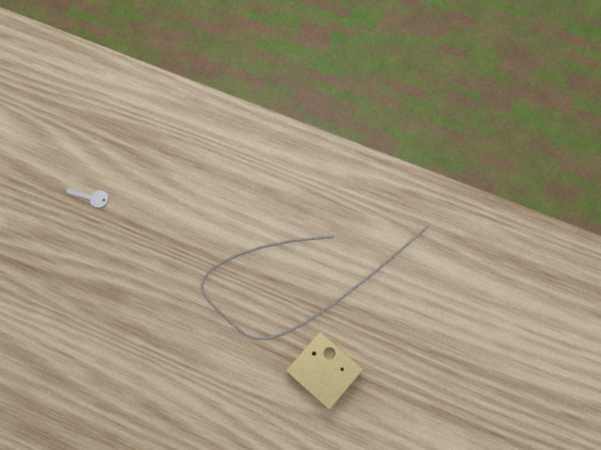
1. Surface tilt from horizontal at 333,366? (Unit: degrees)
0
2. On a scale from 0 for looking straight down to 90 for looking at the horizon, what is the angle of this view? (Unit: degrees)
16
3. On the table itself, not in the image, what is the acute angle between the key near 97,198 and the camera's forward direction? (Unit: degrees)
60
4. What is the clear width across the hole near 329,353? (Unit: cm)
1.4
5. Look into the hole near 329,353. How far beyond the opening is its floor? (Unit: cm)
1.6
